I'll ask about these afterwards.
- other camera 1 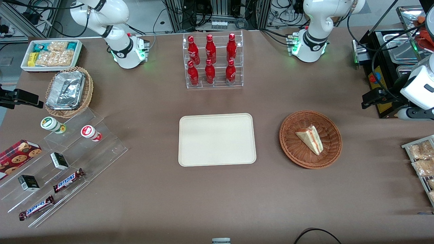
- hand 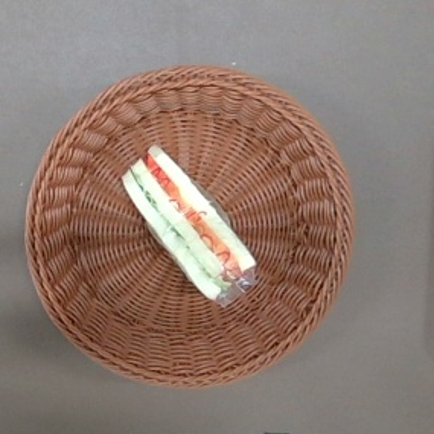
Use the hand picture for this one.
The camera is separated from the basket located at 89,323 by 56.4 centimeters.
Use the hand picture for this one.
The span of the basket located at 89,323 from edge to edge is 29.1 centimeters.
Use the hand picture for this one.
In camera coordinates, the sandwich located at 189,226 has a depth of 48.6 centimeters.
